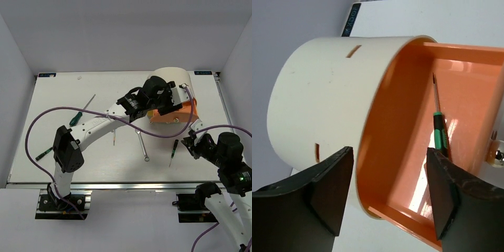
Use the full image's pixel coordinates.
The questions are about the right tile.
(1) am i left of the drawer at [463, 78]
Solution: Yes.
